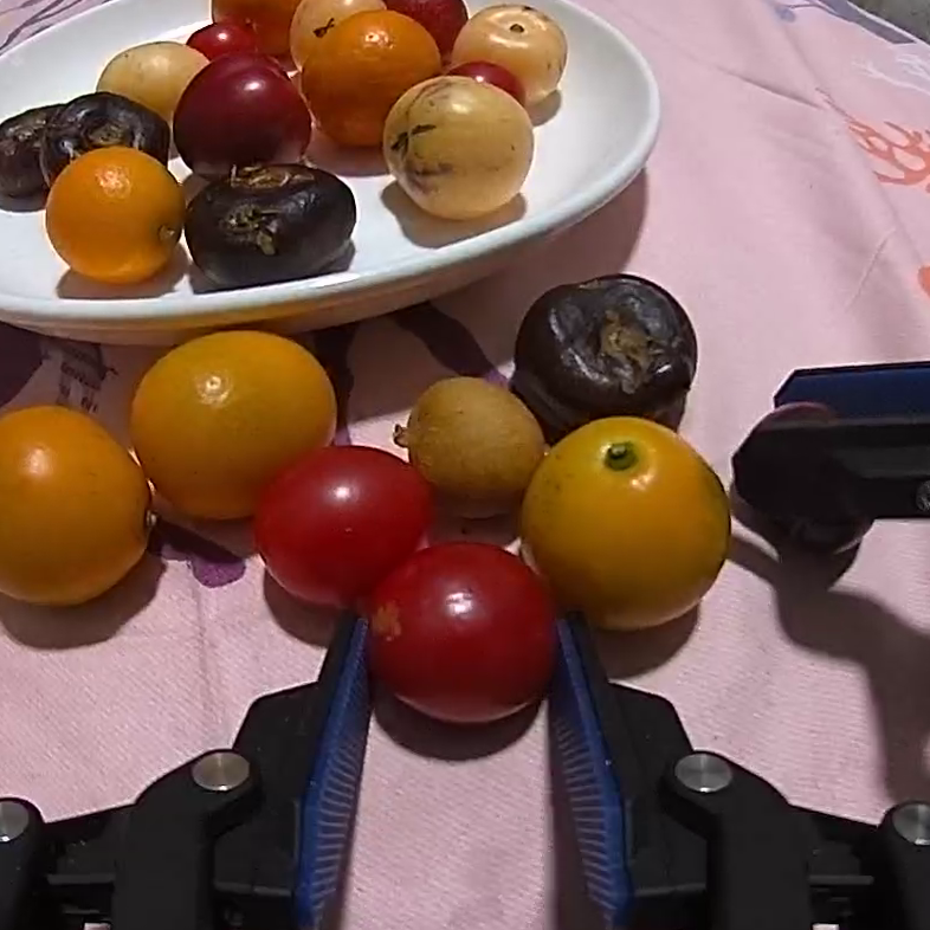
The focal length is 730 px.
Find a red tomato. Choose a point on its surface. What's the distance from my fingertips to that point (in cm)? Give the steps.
Where the fingertips would meet: at (457, 648), depth: about 13.1 cm
Red tomato: at (464, 650), depth: about 10.5 cm
Ahead = object depth - fingertip depth = 10.5 - 13.1 = -2.6 cm
Right of the fingertips: about 0.1 cm
Down from the fingertips: about -0.7 cm
Distance = sqrt(ahead^2 + right^2 + down^2) = sqrt((-2.6)^2 + 0.1^2 + (-0.7)^2) = 2.7 cm
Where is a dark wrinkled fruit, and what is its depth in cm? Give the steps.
Pixel: (606, 356)
Edge pixels: (513, 368), (698, 344)
Size in the image = sqrt((698 - 513)^2 + (368 - 344)^2) = 187 px
Physical size: about 4.1 cm
Depth = focal length * physical size / size in the image = 730 * 4.1 / 187 = 16.0 cm
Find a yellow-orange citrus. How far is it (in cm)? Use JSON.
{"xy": [624, 522], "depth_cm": 11.1}
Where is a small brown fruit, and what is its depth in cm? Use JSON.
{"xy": [476, 445], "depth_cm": 13.3}
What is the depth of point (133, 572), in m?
0.135
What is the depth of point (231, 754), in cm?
7.7
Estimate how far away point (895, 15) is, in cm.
118.3
